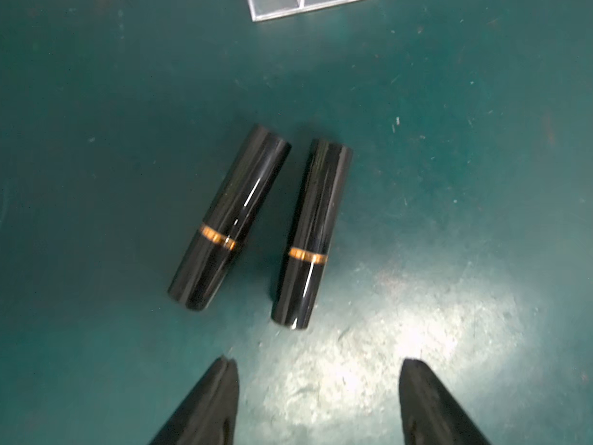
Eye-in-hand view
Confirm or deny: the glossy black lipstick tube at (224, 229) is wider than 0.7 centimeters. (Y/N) Y.
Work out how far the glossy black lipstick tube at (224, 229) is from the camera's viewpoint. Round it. 14 centimeters.
